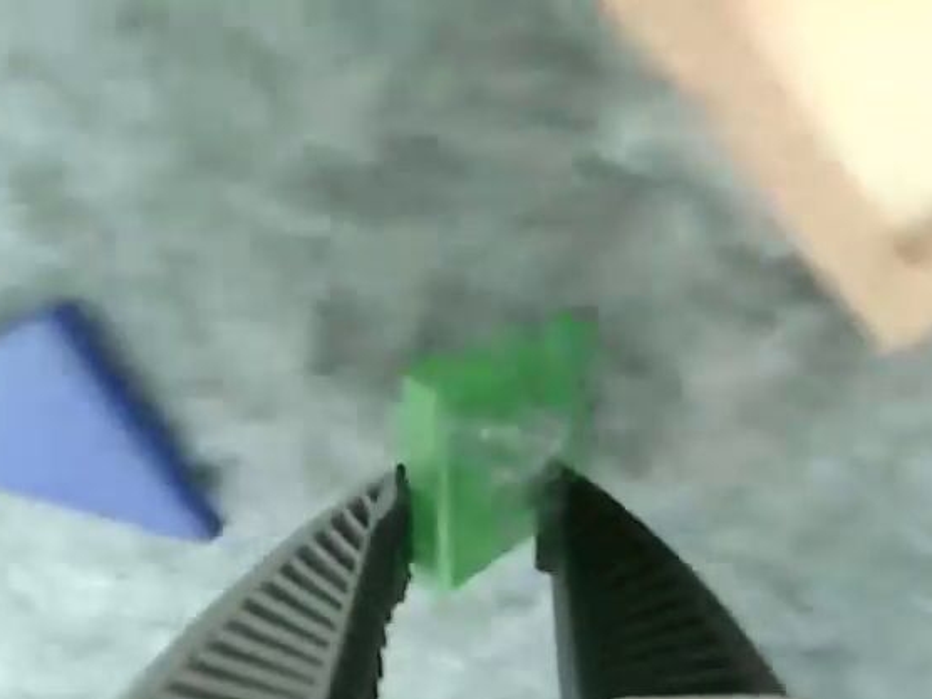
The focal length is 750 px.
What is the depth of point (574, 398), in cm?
12.5
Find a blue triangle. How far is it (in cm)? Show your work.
Position in the image: (61, 418)
Endpoints: (69, 507), (113, 345)
Size in the image = sqrt((113 - 69)^2 + (507 - 345)^2) = 168 px
Actual size: about 2.8 cm
Distance = focal length * actual size / size in the image = 750 * 2.8 / 168 = 12.5 cm
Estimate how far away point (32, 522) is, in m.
0.14
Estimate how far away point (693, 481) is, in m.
0.14
